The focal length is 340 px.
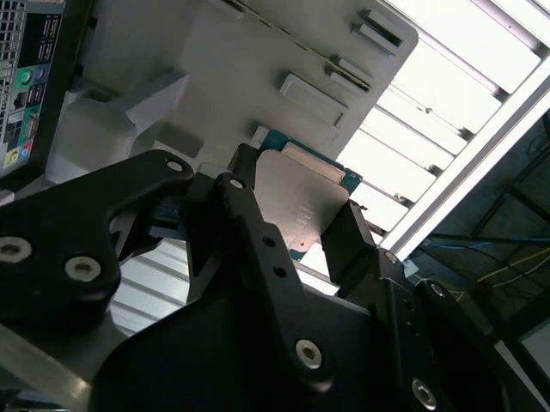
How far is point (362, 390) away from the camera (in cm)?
6.7

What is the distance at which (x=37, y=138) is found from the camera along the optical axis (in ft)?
0.922

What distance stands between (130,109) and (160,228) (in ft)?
0.307

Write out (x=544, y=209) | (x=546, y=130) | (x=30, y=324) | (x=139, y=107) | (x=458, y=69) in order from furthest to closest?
(x=544, y=209) → (x=546, y=130) → (x=458, y=69) → (x=139, y=107) → (x=30, y=324)

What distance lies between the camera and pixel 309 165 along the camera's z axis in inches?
5.40

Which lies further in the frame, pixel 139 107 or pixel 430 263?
pixel 430 263

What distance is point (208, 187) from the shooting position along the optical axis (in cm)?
11.2

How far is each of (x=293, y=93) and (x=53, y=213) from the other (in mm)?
224

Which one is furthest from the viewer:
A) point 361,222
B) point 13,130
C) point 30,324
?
point 13,130

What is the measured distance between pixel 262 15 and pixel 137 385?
0.256 m

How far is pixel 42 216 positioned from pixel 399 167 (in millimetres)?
295

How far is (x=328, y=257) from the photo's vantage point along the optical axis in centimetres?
14.3

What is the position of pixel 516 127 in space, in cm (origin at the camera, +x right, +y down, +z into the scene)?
(20.9, -6.6, 28.9)

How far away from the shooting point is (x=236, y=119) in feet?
0.931

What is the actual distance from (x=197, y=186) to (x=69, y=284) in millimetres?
57

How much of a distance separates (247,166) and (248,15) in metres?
0.171

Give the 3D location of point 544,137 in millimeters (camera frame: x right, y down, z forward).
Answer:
(880, -217, 1093)

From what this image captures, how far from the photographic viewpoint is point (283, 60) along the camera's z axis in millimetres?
261

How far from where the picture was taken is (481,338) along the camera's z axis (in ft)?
0.314

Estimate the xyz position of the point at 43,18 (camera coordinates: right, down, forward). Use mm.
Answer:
(-152, -122, 221)

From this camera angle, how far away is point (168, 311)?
0.399 meters

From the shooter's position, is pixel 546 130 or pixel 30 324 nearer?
pixel 30 324
